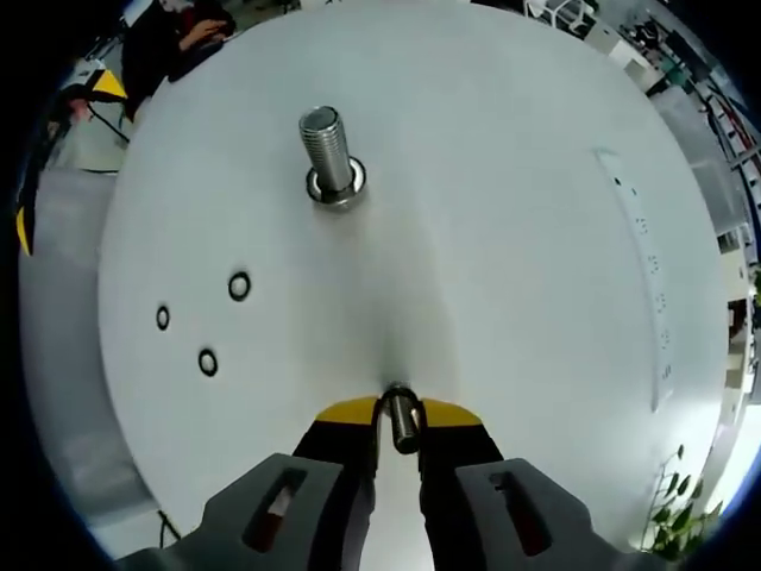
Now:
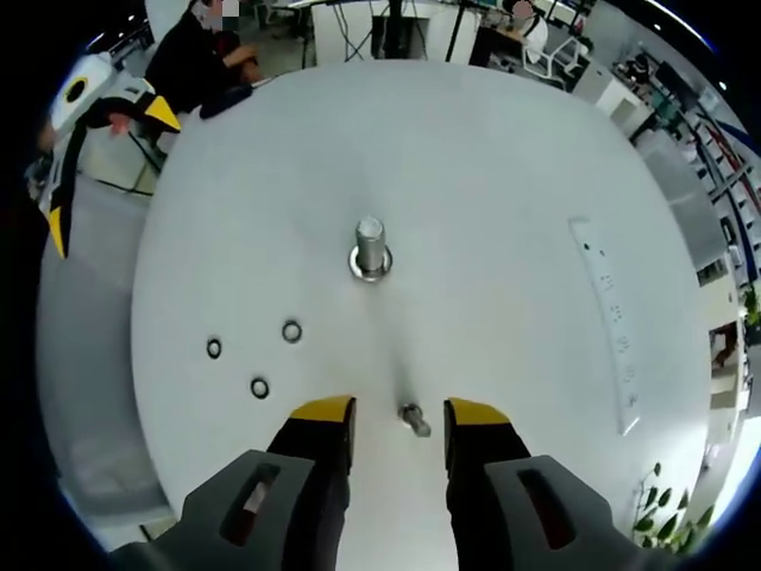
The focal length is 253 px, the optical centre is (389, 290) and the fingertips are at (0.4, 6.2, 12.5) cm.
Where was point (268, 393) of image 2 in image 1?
[216, 368]
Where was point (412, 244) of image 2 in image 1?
[395, 162]
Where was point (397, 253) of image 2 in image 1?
[373, 173]
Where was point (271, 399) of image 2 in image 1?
[219, 375]
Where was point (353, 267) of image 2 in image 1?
[313, 189]
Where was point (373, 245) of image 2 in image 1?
[329, 145]
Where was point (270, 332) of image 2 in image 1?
[217, 289]
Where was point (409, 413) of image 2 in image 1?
[389, 401]
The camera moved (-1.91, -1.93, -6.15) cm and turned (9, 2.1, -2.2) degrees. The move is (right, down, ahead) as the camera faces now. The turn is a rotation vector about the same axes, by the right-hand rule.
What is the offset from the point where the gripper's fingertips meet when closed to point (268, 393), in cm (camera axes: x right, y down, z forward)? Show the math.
Match in image 1: (216, 368)
Lens distortion: too large to triangulate
Estimated depth ≈ 18.1 cm
Right of the camera ≈ -10.1 cm
Down from the camera ≈ 8.5 cm
From the fingertips = (right, down, depth) - fingertips = (-10.1, 8.5, 18.1) - (0.4, 6.2, 12.5) = (-10.5, 2.3, 5.6) cm
If I closed now, would that point be between the fingertips? no
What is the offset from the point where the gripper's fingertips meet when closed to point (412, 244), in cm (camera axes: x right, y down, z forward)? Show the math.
Match in image 1: (395, 162)
Lens distortion: too large to triangulate
Estimated depth ≈ 22.7 cm
Right of the camera = (x - centre x) * depth / focal length = (412 - 389) * 22.7 / 253 = 2.1 cm
Down from the camera = (y - centre y) * depth / focal length = (244 - 290) * 22.7 / 253 = -4.1 cm
From the fingertips = (right, down, depth) - fingertips = (2.1, -4.1, 22.7) - (0.4, 6.2, 12.5) = (1.7, -10.3, 10.2) cm
If I closed now, would that point be between the fingertips? no
